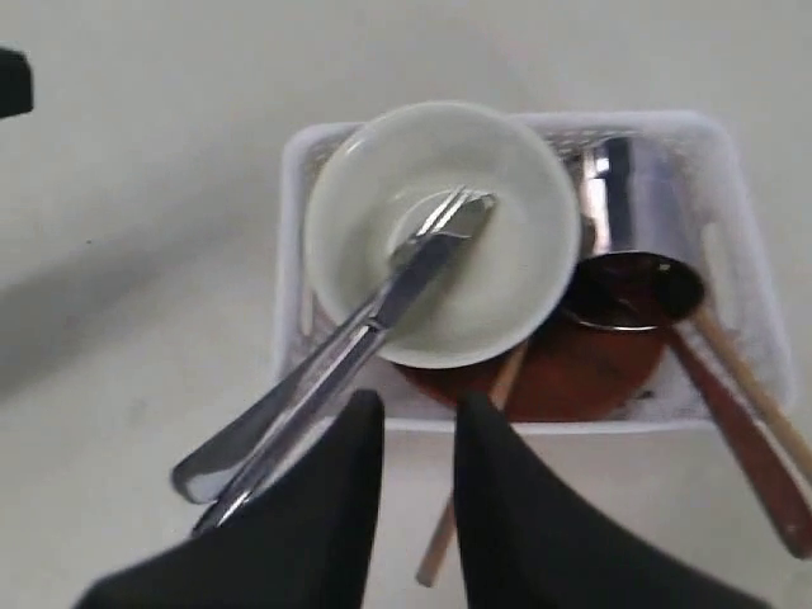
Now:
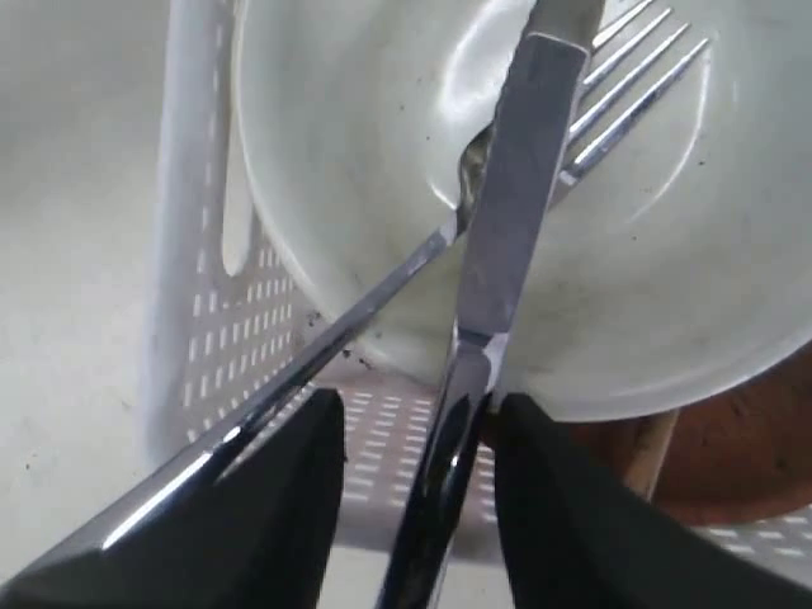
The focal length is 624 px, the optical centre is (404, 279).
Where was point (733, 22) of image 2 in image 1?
[520, 200]
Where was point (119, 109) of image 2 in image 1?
[229, 283]
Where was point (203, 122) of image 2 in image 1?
[294, 255]
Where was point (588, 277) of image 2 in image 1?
[478, 319]
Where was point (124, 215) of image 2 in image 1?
[230, 339]
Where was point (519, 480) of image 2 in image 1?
on the gripper
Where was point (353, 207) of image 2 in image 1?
[360, 293]
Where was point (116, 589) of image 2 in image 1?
on the gripper
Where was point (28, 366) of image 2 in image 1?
[168, 435]
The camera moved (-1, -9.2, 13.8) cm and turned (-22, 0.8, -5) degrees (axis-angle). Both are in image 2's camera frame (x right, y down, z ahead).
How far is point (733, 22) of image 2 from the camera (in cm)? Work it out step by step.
In image 1: (520, 200)
Lens distortion: small
With the camera's turn undone = (520, 200) rotated by (22, -0.8, 5) degrees = (544, -57)
Parallax in x = 544 - 733 = -189 px
Pixels from centre = 544 - 404 = 140 px
Depth = (focal length × move right - pixels from centre × move ahead) / parallax = (624 × (-1) - 140 × 13.8) / (-189) = (-624 - 1932) / (-189) = -2556 / (-189) = 13.5 cm
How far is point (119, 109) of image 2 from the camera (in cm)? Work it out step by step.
In image 1: (229, 283)
Lens distortion: small
With the camera's turn undone = (229, 283) rotated by (22, -0.8, 5) degrees = (216, 14)
Parallax in x = 216 - 119 = 97 px
Pixels from centre = 216 - 404 = -188 px
Depth = (focal length × move right - pixels from centre × move ahead) / parallax = (624 × (-1) - (-188) × 13.8) / 97 = (-624 - (-2594.4)) / 97 = 1970.4 / 97 = 20.3 cm
